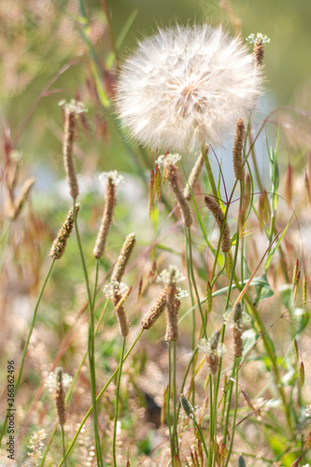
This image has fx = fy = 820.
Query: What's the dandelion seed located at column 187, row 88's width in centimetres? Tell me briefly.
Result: 8 cm wide.
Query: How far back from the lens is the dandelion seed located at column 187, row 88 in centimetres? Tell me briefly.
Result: Roughly 46 cm.
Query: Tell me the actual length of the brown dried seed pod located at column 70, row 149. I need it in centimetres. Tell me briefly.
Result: 4 cm end to end.
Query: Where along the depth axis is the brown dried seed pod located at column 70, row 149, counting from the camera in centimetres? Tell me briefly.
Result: I'd estimate 40 cm.
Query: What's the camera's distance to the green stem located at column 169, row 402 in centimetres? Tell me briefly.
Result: The depth is 42 cm.
